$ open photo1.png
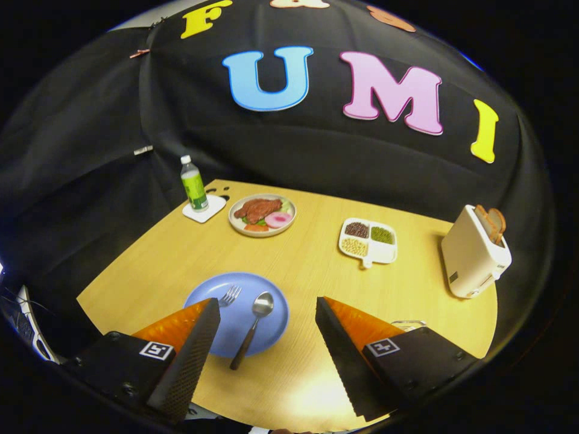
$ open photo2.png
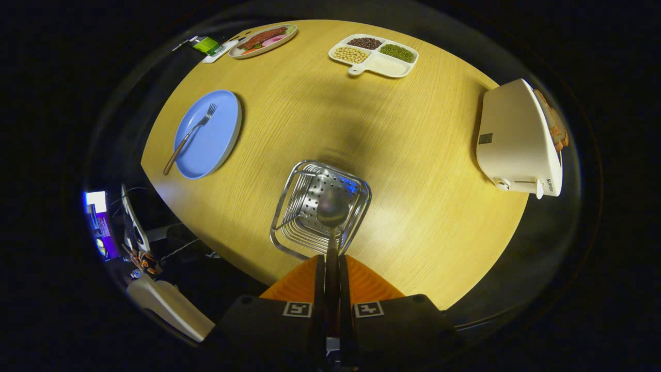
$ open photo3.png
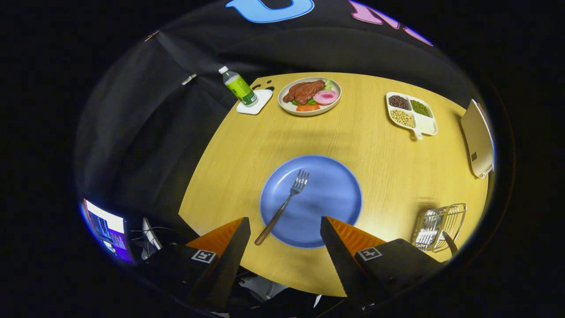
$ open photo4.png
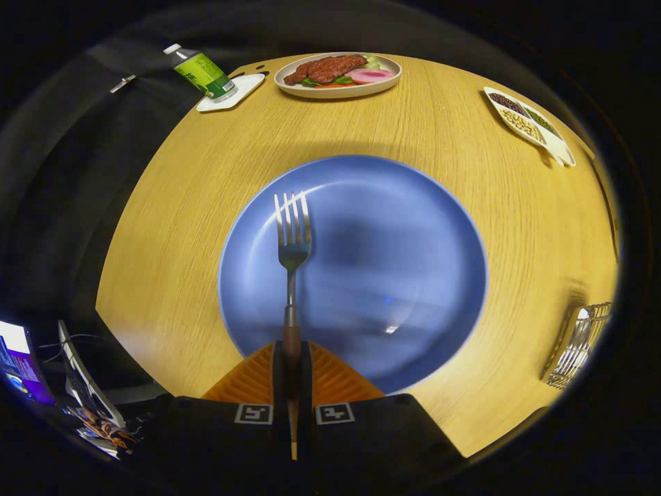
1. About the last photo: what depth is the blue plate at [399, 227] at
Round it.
0.17 m
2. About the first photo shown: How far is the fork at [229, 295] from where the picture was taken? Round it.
0.35 m
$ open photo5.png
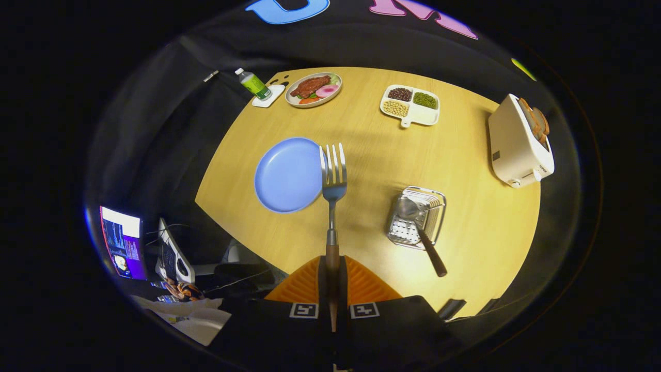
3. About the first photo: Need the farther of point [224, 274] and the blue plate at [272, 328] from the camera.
Point [224, 274]
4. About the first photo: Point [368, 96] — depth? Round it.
0.48 m
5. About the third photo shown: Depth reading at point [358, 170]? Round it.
0.27 m
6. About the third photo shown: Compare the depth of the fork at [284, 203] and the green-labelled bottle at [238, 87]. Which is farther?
The green-labelled bottle
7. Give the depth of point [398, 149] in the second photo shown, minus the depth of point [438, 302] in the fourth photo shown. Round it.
0.08 m
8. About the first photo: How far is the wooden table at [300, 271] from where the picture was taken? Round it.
0.42 m
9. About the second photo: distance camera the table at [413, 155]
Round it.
0.22 m
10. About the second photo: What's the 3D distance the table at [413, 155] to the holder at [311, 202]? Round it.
0.17 m
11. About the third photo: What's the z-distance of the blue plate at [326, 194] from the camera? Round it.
0.27 m
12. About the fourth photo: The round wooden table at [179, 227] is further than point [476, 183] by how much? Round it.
0.06 m
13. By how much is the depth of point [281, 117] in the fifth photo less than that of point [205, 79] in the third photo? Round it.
0.15 m
